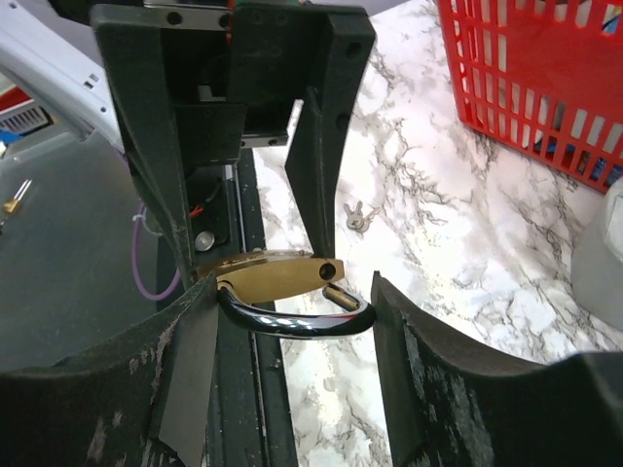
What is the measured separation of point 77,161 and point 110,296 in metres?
0.326

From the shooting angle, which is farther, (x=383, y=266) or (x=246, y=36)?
(x=383, y=266)

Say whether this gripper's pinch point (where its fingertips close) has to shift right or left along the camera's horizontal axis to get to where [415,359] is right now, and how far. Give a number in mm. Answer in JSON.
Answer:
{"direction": "right", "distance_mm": 27}

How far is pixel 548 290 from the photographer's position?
369mm

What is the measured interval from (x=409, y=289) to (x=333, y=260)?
9.89 inches

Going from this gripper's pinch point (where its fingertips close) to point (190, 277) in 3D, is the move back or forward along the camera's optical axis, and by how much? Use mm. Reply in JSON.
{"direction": "forward", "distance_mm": 31}

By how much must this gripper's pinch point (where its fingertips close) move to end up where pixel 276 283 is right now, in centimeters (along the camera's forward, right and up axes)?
(2.3, -1.1, -0.2)

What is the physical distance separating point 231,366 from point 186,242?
0.980ft

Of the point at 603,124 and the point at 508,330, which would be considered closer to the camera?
the point at 603,124

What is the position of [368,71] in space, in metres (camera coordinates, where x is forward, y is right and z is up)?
(0.585, 0.084, 0.252)

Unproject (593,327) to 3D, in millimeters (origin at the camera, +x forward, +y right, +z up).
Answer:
(343, 254, -83)

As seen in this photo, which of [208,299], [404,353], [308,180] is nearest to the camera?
[404,353]

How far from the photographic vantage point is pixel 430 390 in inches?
2.73

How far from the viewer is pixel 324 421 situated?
376 millimetres

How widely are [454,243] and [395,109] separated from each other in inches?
8.71

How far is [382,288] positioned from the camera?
12.8 centimetres

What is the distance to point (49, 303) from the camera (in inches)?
22.15

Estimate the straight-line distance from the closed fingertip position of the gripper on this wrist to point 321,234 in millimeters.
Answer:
55

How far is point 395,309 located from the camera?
0.343 feet

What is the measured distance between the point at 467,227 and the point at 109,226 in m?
0.525

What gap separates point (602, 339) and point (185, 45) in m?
0.398

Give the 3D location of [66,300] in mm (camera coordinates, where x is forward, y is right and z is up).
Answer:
(555, -363, -95)

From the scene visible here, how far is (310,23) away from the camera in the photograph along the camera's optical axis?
0.160 metres

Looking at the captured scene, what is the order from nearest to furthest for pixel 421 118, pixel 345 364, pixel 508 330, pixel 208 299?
pixel 208 299 < pixel 508 330 < pixel 345 364 < pixel 421 118

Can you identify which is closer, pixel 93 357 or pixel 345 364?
pixel 93 357

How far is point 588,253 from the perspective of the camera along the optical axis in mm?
312

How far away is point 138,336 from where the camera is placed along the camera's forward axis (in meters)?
0.089
